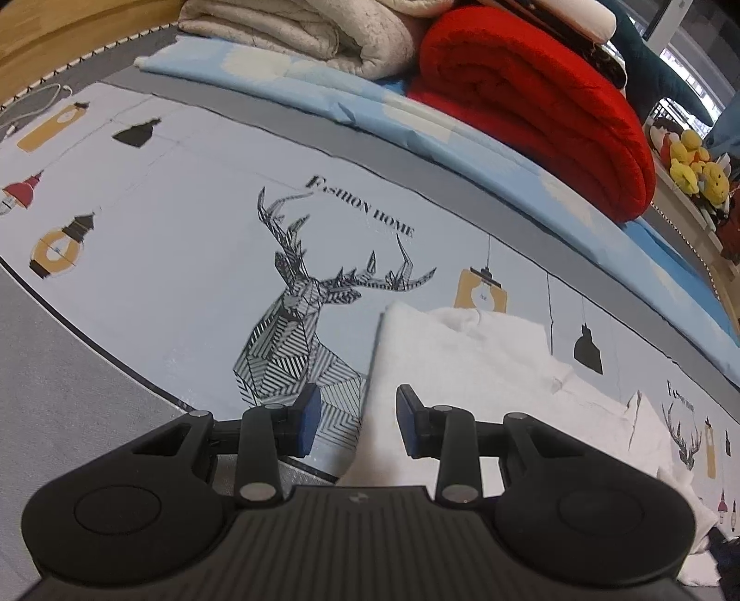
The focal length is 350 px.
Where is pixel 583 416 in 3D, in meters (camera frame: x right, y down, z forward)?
(0.235, 0.114, 0.297)

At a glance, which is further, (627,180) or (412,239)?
(627,180)

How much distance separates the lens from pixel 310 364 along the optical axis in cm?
24.6

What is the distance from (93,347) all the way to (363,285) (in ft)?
0.750

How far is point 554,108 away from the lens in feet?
1.514

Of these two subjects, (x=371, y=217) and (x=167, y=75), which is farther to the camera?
(x=167, y=75)

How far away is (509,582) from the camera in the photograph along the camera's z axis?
3.6 centimetres

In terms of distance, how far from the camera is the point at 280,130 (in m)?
0.393

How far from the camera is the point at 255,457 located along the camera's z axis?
73 mm

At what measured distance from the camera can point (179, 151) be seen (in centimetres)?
32.2

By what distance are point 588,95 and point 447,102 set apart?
26.3cm

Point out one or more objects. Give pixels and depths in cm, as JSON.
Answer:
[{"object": "pale sheet", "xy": [184, 258], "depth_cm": 25.8}, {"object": "light blue sheet", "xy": [370, 115], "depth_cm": 43.6}, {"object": "cream quilt", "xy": [305, 33], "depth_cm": 48.6}, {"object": "white garment", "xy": [467, 356], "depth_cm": 27.7}, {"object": "rolled red blanket", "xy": [546, 101], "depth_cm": 45.8}]

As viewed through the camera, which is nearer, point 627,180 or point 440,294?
point 440,294

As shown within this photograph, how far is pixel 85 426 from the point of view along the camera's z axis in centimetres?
16.7

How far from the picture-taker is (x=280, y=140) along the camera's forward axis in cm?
38.0

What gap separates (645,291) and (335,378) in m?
0.596

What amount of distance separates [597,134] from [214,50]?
0.713 meters

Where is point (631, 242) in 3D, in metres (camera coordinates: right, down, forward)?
(0.552, -0.135, 0.536)
